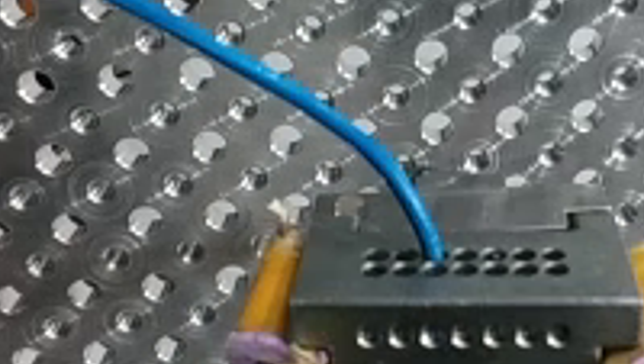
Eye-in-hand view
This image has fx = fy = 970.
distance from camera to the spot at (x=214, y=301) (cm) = 28
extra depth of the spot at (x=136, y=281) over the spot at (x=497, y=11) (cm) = 4
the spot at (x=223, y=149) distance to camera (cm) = 26
